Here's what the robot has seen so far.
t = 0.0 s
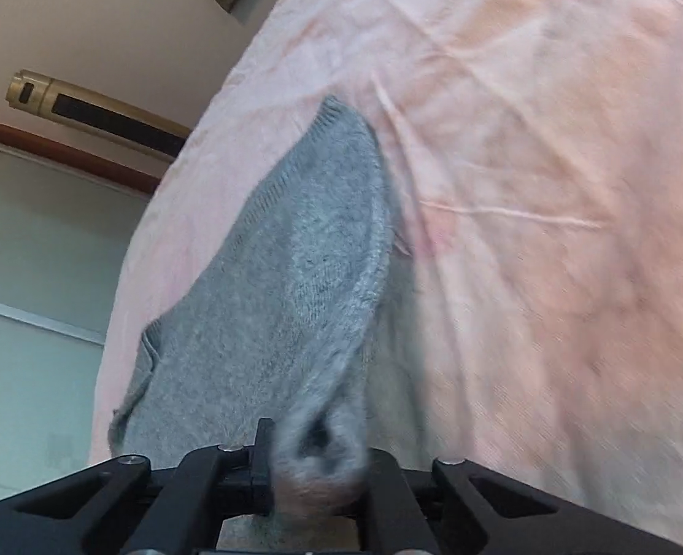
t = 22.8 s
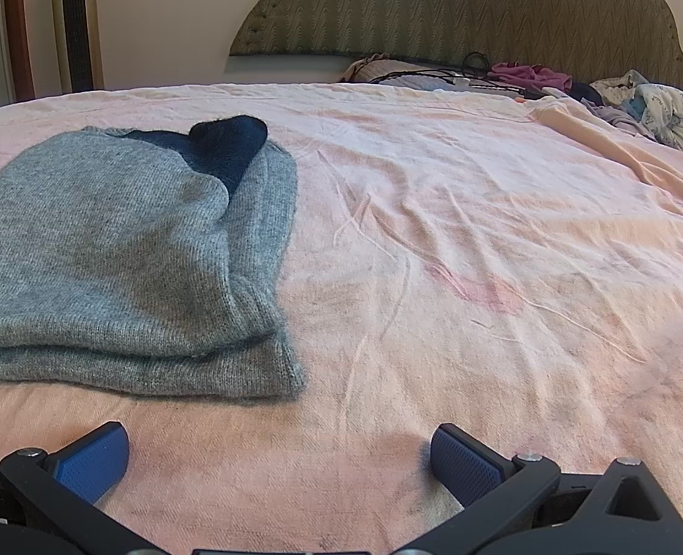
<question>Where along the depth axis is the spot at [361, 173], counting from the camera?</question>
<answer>about 0.336 meters</answer>
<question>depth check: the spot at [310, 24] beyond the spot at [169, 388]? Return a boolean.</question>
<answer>true</answer>
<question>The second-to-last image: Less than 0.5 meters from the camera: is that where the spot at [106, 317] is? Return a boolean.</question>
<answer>false</answer>
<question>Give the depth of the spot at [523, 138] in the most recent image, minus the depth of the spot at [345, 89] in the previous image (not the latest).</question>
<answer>0.194 meters</answer>
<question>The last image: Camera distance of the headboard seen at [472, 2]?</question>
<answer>about 1.250 meters</answer>
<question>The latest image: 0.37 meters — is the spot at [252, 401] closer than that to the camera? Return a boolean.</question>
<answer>true</answer>
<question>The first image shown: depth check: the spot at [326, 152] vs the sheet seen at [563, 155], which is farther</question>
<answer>the spot at [326, 152]</answer>
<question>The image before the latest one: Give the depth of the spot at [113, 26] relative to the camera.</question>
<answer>about 1.151 meters</answer>
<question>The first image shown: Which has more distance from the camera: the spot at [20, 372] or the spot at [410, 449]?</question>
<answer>the spot at [20, 372]</answer>
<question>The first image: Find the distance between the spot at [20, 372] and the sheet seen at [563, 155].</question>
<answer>about 1.141 meters</answer>
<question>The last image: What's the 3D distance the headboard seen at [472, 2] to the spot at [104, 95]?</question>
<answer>about 1.189 meters</answer>
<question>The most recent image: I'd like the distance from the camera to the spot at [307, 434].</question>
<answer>about 0.140 meters</answer>
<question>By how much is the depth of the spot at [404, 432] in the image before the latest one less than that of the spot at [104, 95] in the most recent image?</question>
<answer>0.459 meters</answer>
